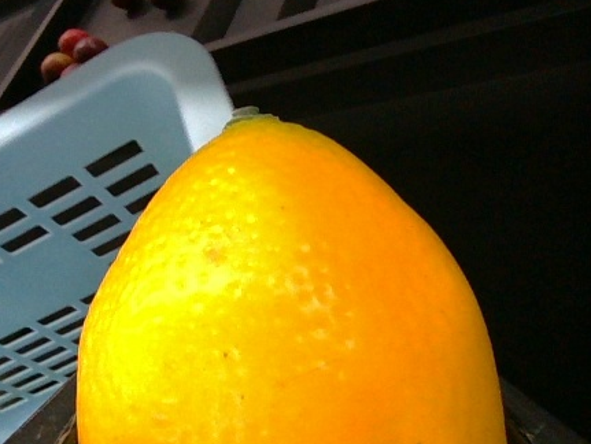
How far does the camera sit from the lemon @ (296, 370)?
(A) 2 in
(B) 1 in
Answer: A
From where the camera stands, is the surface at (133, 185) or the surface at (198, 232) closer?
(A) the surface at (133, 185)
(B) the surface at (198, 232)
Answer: B
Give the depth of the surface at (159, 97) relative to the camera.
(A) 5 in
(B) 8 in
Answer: B
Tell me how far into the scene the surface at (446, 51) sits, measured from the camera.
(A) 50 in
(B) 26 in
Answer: B
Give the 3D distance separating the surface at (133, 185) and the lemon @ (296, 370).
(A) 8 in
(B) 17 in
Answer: A
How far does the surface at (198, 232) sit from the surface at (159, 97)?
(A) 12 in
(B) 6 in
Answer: B
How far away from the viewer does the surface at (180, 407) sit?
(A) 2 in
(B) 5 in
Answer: A
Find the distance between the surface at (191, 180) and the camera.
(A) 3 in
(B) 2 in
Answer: A
